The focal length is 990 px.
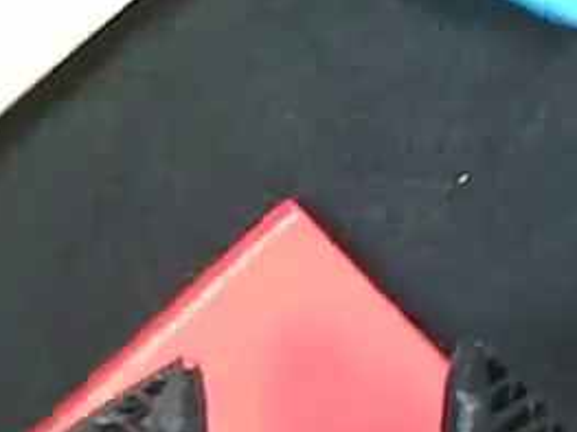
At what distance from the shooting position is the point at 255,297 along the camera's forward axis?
149mm

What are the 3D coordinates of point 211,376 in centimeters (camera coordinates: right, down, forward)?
(-1.2, 2.4, 15.1)

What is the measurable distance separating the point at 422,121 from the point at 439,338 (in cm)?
3.6

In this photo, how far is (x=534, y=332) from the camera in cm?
16.3

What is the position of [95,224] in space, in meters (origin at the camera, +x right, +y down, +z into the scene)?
(-0.029, 0.001, 0.150)

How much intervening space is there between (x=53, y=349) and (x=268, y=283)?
35 mm

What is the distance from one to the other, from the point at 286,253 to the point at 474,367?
1.38 inches

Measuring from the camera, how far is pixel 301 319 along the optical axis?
5.94 inches

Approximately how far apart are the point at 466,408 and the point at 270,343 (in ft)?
0.130

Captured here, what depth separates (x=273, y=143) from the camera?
0.493ft

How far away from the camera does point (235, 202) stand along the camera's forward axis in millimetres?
152

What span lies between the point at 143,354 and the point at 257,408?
0.065 feet

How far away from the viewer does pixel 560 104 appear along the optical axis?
155 mm

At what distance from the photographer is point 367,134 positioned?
152 mm

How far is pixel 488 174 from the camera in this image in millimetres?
156

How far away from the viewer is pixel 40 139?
0.146 meters

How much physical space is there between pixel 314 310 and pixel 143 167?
0.110ft

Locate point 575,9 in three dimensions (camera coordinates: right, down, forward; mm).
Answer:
(41, -29, 143)
